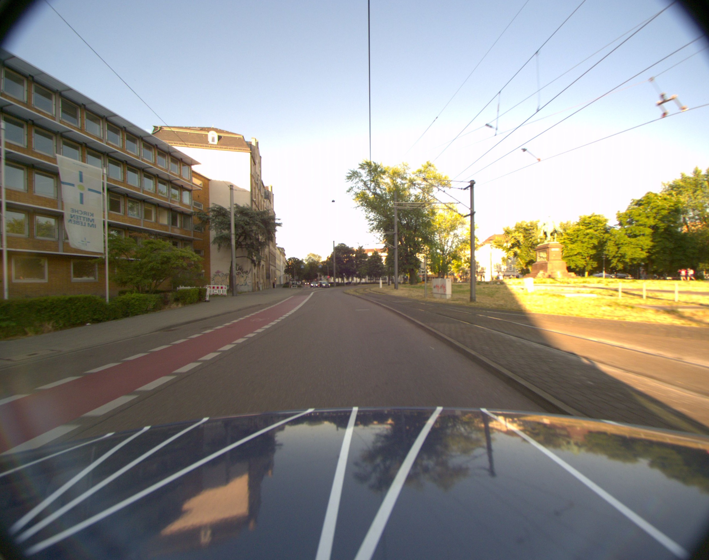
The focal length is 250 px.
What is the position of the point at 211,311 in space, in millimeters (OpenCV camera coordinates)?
(-8204, 1605, 14164)

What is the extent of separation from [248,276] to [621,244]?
62.6m

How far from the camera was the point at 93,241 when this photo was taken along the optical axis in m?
11.7

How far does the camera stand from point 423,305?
1528 centimetres

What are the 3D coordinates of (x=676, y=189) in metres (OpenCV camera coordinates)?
(57.07, -16.61, 44.39)

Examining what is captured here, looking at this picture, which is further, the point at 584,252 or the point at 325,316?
the point at 584,252

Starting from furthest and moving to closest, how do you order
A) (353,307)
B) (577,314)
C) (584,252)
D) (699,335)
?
(584,252), (353,307), (577,314), (699,335)

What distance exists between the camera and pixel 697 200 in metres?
39.7

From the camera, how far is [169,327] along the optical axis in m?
9.66

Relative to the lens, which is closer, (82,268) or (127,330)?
(127,330)

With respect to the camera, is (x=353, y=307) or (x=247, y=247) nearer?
(x=353, y=307)

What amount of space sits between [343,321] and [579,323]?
8.34 m

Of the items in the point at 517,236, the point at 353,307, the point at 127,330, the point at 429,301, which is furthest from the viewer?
the point at 517,236

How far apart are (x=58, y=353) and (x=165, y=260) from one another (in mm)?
8535

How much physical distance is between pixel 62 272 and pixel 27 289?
2.26 meters

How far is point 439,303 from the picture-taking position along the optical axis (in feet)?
52.2

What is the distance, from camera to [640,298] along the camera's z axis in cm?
1420

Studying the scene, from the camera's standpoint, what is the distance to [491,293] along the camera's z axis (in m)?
19.4

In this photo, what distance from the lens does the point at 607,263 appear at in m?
50.8

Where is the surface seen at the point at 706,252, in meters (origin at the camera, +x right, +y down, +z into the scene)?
(60.12, -5.16, 42.72)

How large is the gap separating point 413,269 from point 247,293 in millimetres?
27423

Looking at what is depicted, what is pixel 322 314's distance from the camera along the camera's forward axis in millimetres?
12532

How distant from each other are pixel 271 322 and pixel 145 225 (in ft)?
78.9
